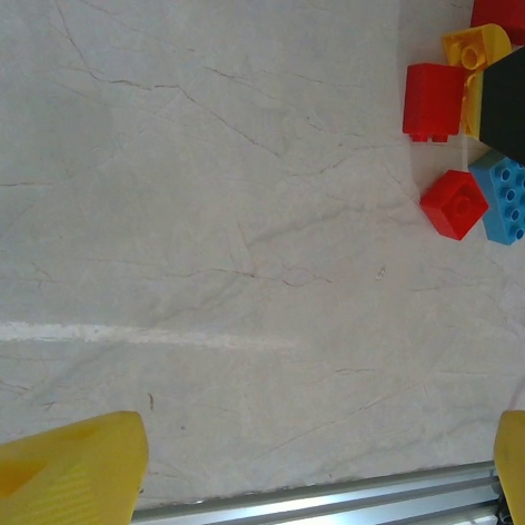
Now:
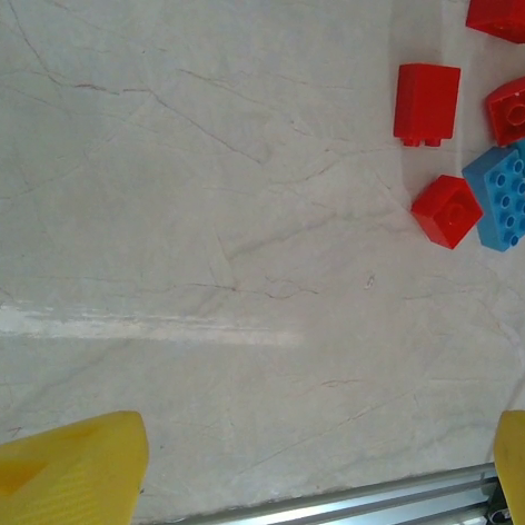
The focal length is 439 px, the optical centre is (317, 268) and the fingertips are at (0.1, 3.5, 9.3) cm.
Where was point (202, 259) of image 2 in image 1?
[224, 246]
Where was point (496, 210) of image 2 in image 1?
[501, 204]
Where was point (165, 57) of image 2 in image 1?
[193, 56]
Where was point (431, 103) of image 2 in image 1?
[438, 101]
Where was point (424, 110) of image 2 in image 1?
[431, 107]
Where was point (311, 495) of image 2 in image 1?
[325, 484]
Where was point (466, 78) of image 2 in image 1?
[471, 78]
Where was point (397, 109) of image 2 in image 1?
[406, 107]
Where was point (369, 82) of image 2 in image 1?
[380, 82]
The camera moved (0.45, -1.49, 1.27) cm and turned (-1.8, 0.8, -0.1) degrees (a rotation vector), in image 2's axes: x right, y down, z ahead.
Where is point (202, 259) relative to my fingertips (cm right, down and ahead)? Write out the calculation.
In image 1: (224, 246)
Lens distortion: small
Without the rotation = (224, 246) rotated by (1.8, -0.8, 0.1) degrees = (217, 232)
Shift in y = 232 - 259 = -27 px
Pixels from centre = 232 - 268 = -36 px
Depth = (focal length × move down - pixels from centre × move ahead) / shift = (439 × (-1.49) - (-36) × 1.27) / (-27) = (-654.11 - (-45.72)) / (-27) = -608.39 / (-27) = 22.5 cm
Right of the camera = (x - centre x) × depth / focal length = (202 - 317) × 22.5 / 439 = -5.9 cm
Down from the camera = (y - centre y) × depth / focal length = (259 - 268) × 22.5 / 439 = -0.5 cm
From the fingertips = (right, down, depth) - fingertips = (-5.9, -0.5, 22.5) - (0.1, 3.5, 9.3) = (-6.0, -4.0, 13.2) cm
Between the fingers? no
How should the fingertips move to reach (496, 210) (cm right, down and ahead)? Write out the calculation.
In image 1: (501, 204)
Lens distortion: small
Without the rotation = (501, 204) rotated by (1.8, -0.8, 0.1) degrees = (495, 191)
Shift in y = 191 - 210 = -19 px
Pixels from centre = 191 - 268 = -77 px
Depth = (focal length × move down - pixels from centre × move ahead) / shift = (439 × (-1.49) - (-77) × 1.27) / (-19) = (-654.11 - (-97.79)) / (-19) = -556.32 / (-19) = 29.3 cm
Right of the camera ≈ 12.1 cm
Down from the camera ≈ -3.9 cm
From the fingertips = (right, down, depth) - fingertips = (12.1, -3.9, 29.3) - (0.1, 3.5, 9.3) = (12.0, -7.4, 20.0) cm
Between the fingers? no
